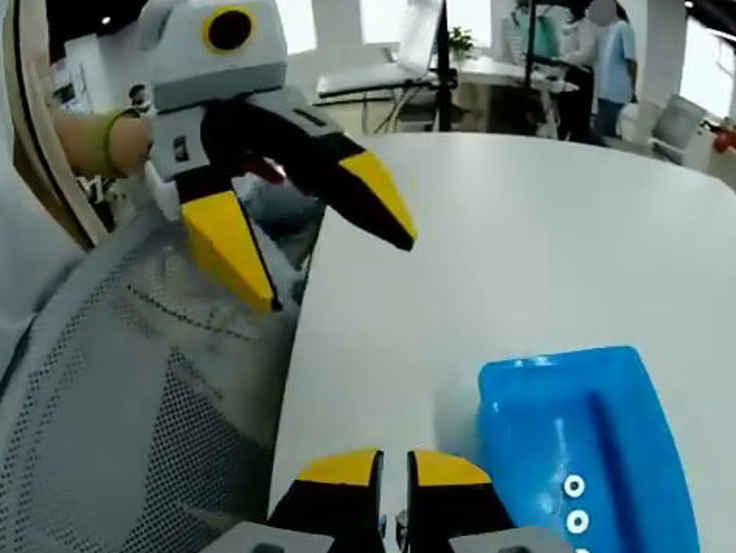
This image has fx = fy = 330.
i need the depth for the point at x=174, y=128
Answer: about 127 mm
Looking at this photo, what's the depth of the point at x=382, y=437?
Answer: about 201 mm
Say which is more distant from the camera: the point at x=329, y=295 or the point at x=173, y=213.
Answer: the point at x=329, y=295
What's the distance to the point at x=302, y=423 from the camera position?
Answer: about 214 mm
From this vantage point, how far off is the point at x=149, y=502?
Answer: about 137 mm
